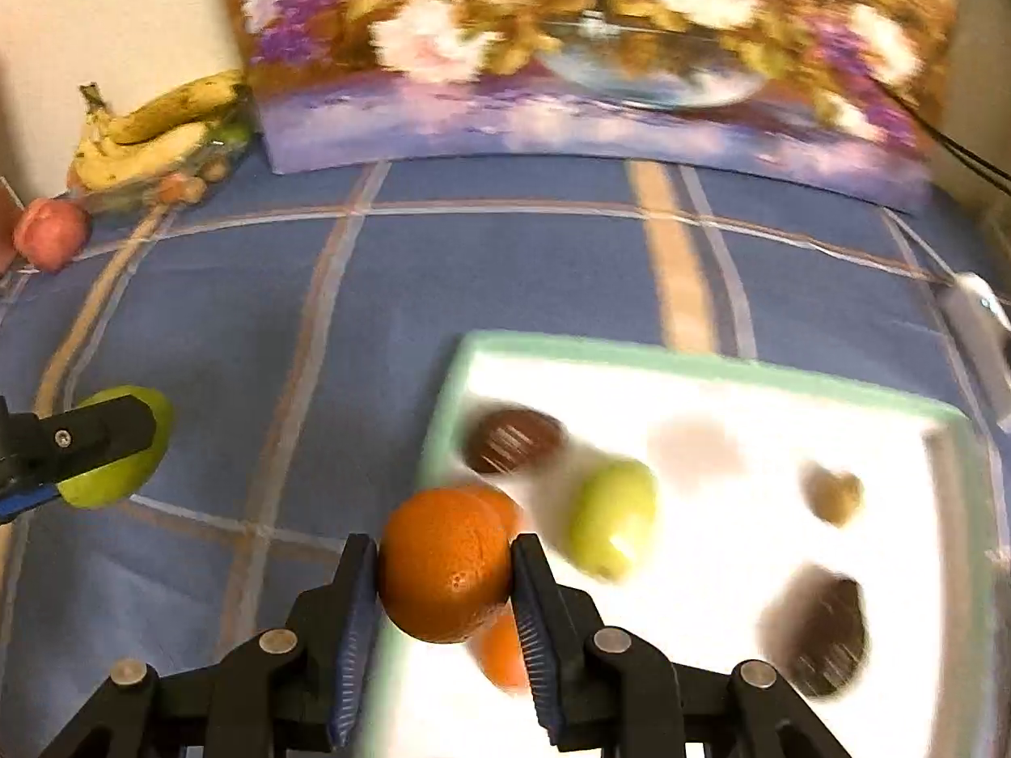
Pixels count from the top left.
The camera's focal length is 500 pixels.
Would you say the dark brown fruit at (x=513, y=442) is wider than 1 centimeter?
yes
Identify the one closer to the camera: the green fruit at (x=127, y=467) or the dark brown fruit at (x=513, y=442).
The green fruit, I think.
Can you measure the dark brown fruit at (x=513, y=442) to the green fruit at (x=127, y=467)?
The distance is about 13.6 centimeters.
